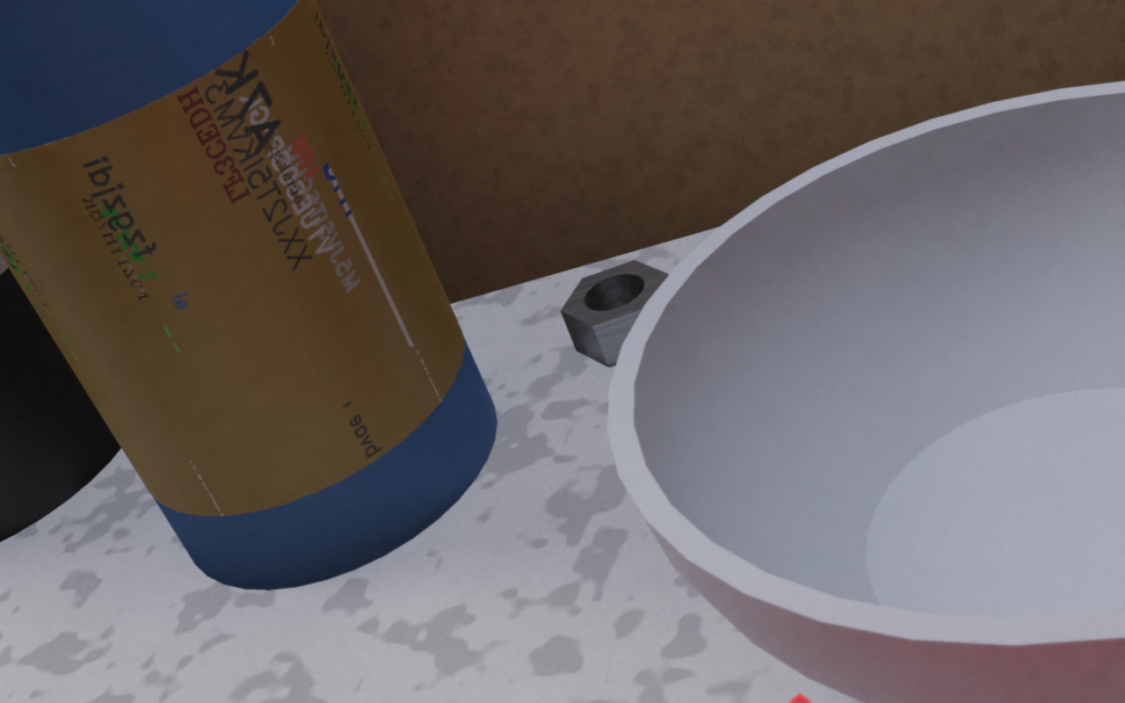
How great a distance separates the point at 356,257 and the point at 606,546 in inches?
2.04

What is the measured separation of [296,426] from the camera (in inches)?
7.98

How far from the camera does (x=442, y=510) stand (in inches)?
8.65

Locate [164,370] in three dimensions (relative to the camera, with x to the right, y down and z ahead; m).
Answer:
(-0.053, 0.003, 0.197)

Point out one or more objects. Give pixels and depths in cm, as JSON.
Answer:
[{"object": "nut", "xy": [606, 295], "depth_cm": 24.5}]

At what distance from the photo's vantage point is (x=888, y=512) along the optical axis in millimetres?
183

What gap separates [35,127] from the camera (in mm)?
177

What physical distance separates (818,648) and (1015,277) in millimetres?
82

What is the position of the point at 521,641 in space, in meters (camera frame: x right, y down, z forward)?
(-0.005, 0.038, 0.192)

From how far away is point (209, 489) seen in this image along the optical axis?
0.684 feet

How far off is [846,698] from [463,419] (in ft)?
0.257

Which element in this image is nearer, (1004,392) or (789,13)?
(1004,392)

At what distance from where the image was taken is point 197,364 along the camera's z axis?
196 millimetres

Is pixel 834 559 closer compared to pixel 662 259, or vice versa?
pixel 834 559

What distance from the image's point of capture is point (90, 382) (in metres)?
0.206

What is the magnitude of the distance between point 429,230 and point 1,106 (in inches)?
3.87

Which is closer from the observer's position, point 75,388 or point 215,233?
point 215,233

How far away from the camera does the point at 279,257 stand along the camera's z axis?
0.193 m
